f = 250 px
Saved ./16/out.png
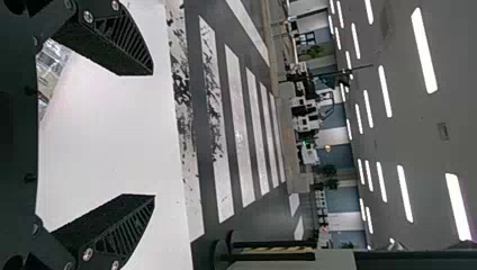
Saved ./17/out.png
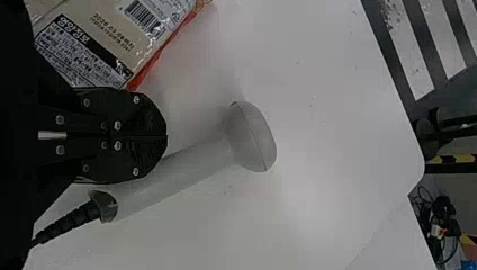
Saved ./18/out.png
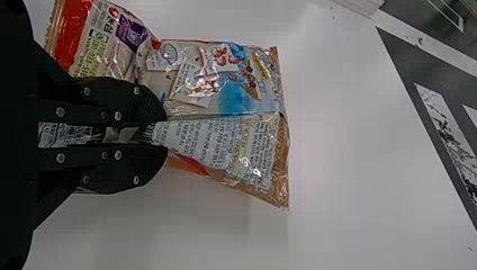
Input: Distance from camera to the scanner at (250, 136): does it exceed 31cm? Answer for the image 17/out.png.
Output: no
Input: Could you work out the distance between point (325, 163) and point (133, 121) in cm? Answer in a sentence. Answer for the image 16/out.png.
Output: A straight line from point (325, 163) to point (133, 121) would be 1363cm long.
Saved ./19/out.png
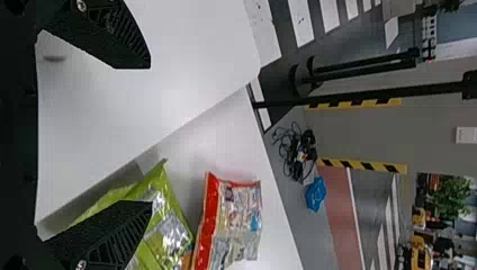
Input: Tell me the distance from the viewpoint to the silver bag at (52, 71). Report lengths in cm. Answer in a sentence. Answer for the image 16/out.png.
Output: The silver bag at (52, 71) lies at roughly 35cm from the camera.
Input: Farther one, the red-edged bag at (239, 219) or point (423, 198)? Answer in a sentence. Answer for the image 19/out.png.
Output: Of the red-edged bag at (239, 219) and point (423, 198), the more distant from the viewpoint is point (423, 198).
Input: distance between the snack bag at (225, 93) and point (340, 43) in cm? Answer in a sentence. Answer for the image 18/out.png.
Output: The Euclidean distance from the snack bag at (225, 93) to point (340, 43) measures 35cm.
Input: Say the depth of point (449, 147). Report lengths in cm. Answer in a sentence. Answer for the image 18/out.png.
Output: From where the picture was taken, point (449, 147) is about 201cm away.
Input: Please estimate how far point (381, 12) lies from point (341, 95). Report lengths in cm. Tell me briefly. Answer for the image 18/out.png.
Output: Taking depth into account, point (381, 12) and point (341, 95) are 360cm apart.
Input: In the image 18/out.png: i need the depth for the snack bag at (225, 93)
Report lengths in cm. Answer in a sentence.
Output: The distance from the camera to the snack bag at (225, 93) is 21cm.
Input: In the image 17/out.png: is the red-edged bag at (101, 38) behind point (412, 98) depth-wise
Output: no
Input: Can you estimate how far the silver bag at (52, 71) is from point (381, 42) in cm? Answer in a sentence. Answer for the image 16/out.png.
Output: The segment joining point (381, 42) and the silver bag at (52, 71) has a length of 653cm.
